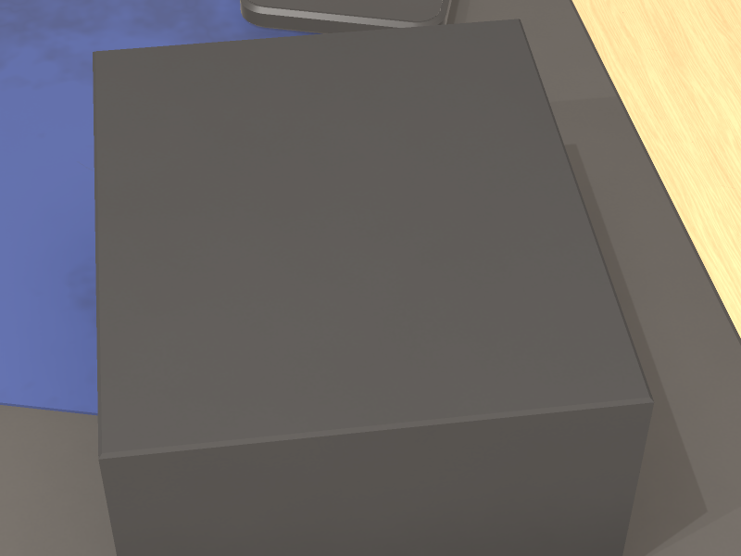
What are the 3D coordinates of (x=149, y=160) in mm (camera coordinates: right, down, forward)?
(-52, -28, 365)

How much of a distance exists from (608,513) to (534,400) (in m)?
0.042

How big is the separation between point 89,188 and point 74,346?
6.2cm

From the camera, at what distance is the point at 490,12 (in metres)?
0.514

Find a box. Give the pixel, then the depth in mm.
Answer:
(354, 304), 332 mm

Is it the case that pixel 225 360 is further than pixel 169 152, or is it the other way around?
pixel 169 152

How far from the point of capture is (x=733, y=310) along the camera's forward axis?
1718 millimetres

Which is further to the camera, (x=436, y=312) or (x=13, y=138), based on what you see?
(x=13, y=138)

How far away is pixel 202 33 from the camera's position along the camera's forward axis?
503mm

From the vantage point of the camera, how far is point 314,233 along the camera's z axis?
347mm

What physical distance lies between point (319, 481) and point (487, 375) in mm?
41

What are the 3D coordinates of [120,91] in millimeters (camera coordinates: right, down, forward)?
(-62, -46, 384)

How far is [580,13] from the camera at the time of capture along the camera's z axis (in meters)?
2.120

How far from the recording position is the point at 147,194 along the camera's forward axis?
0.356 meters

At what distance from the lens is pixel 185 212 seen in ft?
1.155

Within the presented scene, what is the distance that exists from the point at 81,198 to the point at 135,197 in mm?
95

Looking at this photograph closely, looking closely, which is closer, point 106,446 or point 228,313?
point 106,446

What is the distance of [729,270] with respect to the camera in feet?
5.789
